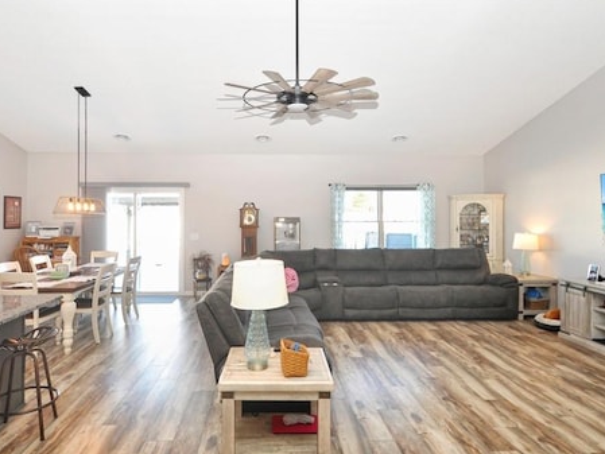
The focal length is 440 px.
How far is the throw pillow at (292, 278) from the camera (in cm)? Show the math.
Edges: (288, 266), (291, 293)
Physical size: about 31.6 cm
Apparent size = sqrt((291 - 288)^2 + (293 - 266)^2) = 27 px
Depth = focal length * physical size / apparent size = 440 * 31.6 / 27 = 515.0 cm
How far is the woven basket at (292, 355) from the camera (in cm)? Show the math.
Edges: (292, 339), (292, 377)
Physical size: about 19.3 cm
Apparent size = 377 - 339 = 38 px
Depth = focal length * physical size / apparent size = 440 * 19.3 / 38 = 223.5 cm
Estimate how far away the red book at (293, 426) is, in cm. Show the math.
Edges: (271, 424), (317, 424)
Physical size: about 26.5 cm
Apparent size = 317 - 271 = 46 px
Depth = focal length * physical size / apparent size = 440 * 26.5 / 46 = 253.5 cm
